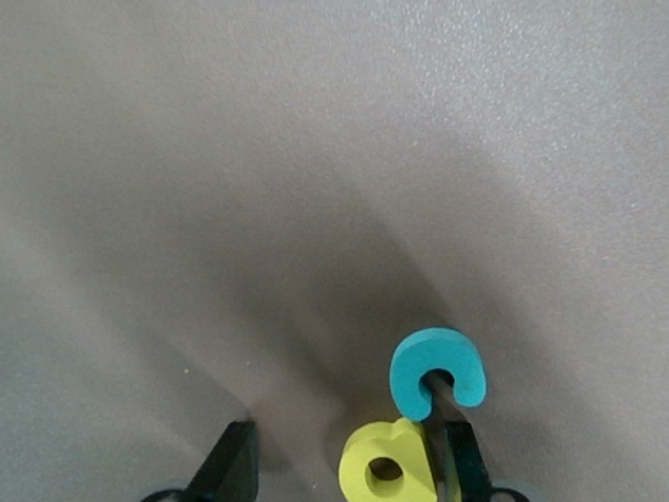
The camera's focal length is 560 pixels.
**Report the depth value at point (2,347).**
16 cm

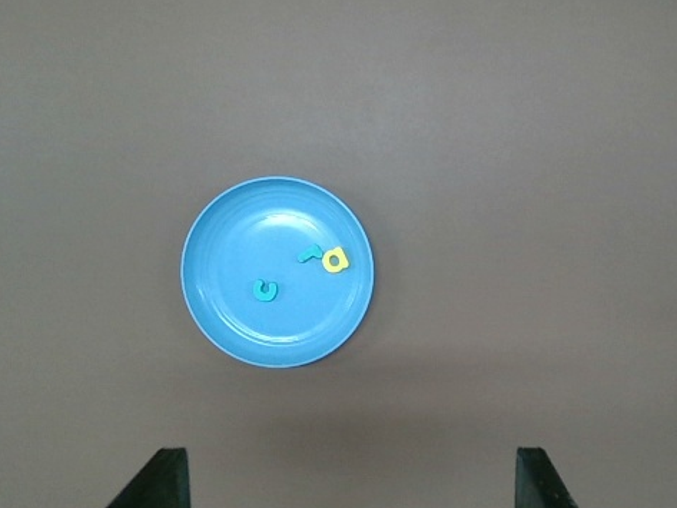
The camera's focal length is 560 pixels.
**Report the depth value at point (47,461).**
63 cm

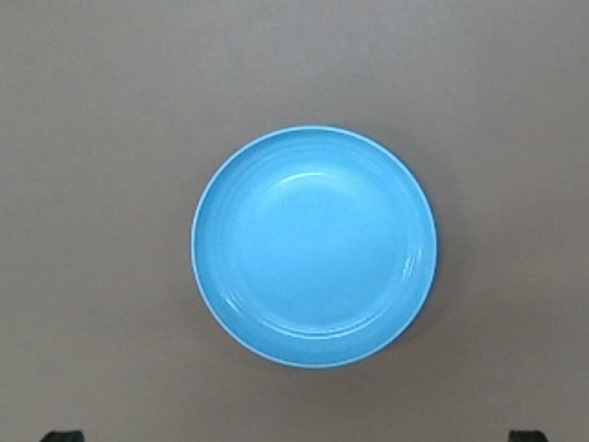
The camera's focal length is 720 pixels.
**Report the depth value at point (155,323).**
63 cm

